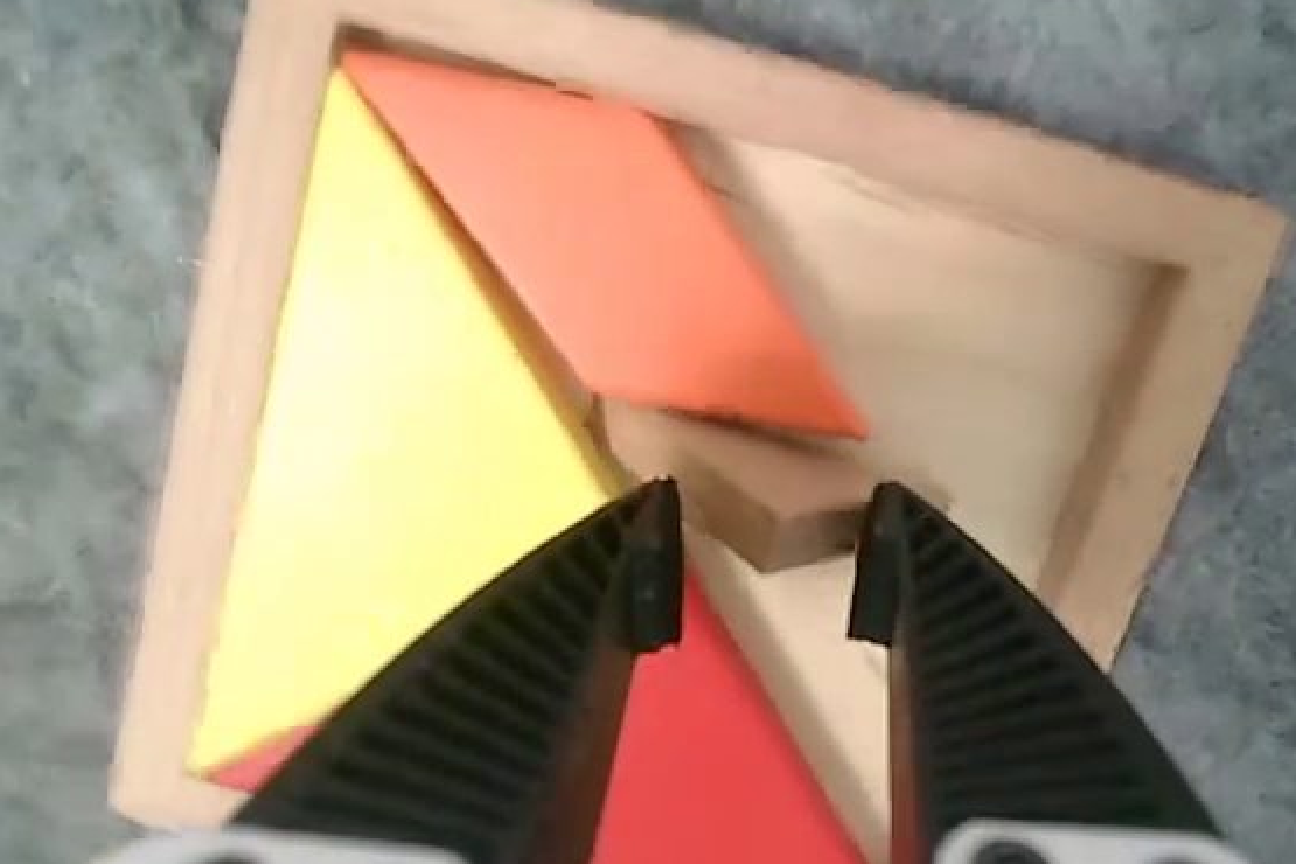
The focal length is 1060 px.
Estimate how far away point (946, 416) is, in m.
0.141
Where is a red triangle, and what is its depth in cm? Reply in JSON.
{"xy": [718, 776], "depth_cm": 14.4}
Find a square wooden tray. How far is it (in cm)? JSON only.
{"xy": [1210, 339], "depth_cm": 13.2}
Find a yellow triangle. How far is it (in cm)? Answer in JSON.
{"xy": [393, 447], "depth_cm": 13.6}
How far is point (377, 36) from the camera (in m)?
0.127
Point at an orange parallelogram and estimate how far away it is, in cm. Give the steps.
Pixel: (601, 239)
Endpoints: (526, 305), (696, 173)
Apparent size = sqrt((696 - 526)^2 + (305 - 173)^2) = 215 px
True size: about 2.6 cm
Distance = focal length * true size / apparent size = 1060 * 2.6 / 215 = 12.8 cm
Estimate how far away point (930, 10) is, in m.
0.130
